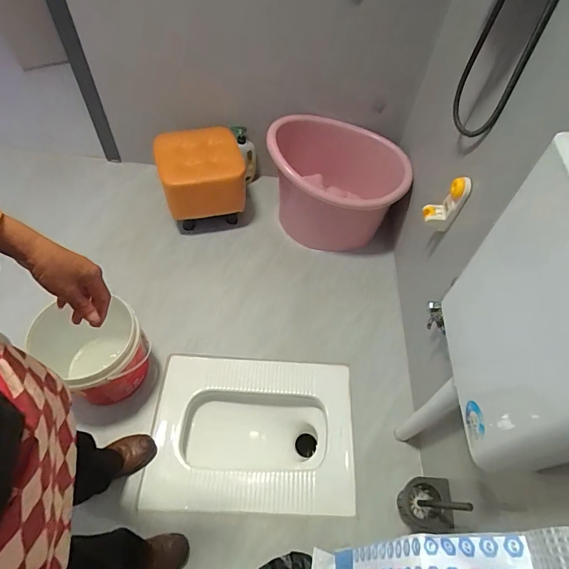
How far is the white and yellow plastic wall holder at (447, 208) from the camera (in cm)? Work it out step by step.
Edges: (467, 176), (432, 227)
Real size ≈ 16.9 cm
Apparent size = sqrt((467 - 432)^2 + (227 - 176)^2) = 62 px
Focal length ≈ 390 px
Depth = focal length * real size / apparent size = 390 * 16.9 / 62 = 106.3 cm
